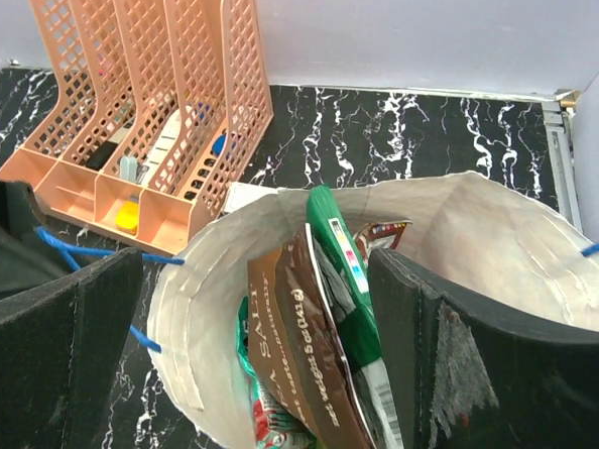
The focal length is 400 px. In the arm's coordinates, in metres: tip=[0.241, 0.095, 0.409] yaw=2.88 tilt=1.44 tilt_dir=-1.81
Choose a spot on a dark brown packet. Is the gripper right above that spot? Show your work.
Dark brown packet: at (311, 383)
Spot straight below the gripper: (291, 350)
Offset right in the image ≈ 0.013 m
Offset up in the image ≈ -0.021 m
Image right, in the arm's axes = (cos(yaw), sin(yaw)) = (cos(2.88), sin(2.88)) = (-0.966, 0.259)
Image up, in the arm's axes = (-sin(yaw), cos(yaw)) = (-0.259, -0.966)
Move = offset right · image right + offset up · image up = 0.013 · (-0.966, 0.259) + (-0.021) · (-0.259, -0.966) = (-0.007, 0.024) m
New position = tip + move = (0.241, 0.095) + (-0.007, 0.024) = (0.234, 0.119) m
Distance to move = √((-0.007)² + 0.024²) = 0.025 m
Lined up (within 0.02 m)? 0.025 ≥ 0.02, so no
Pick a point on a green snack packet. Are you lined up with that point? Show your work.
Green snack packet: at (277, 429)
Spot straight below the gripper: (291, 350)
Offset right in the image ≈ -0.024 m
Offset up in the image ≈ -0.043 m
Image right, in the arm's axes = (cos(yaw), sin(yaw)) = (cos(2.88), sin(2.88)) = (-0.966, 0.259)
Image up, in the arm's axes = (-sin(yaw), cos(yaw)) = (-0.259, -0.966)
Move = offset right · image right + offset up · image up = -0.024 · (-0.966, 0.259) + (-0.043) · (-0.259, -0.966) = (0.034, 0.035) m
New position = tip + move = (0.241, 0.095) + (0.034, 0.035) = (0.275, 0.130) m
Distance to move = √(0.034² + 0.035²) = 0.049 m
Lined up (within 0.02 m)? 0.049 ≥ 0.02, so no
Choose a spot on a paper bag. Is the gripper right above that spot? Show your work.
Paper bag: at (490, 239)
Spot straight below the gripper: (291, 350)
Offset right in the image ≈ 0.177 m
Offset up in the image ≈ 0.096 m
Image right, in the arm's axes = (cos(yaw), sin(yaw)) = (cos(2.88), sin(2.88)) = (-0.966, 0.259)
Image up, in the arm's axes = (-sin(yaw), cos(yaw)) = (-0.259, -0.966)
Move = offset right · image right + offset up · image up = 0.177 · (-0.966, 0.259) + 0.096 · (-0.259, -0.966) = (-0.196, -0.047) m
New position = tip + move = (0.241, 0.095) + (-0.196, -0.047) = (0.045, 0.048) m
Distance to move = √((-0.196)² + (-0.047)²) = 0.202 m
Lined up (within 0.02 m)? 0.202 ≥ 0.02, so no
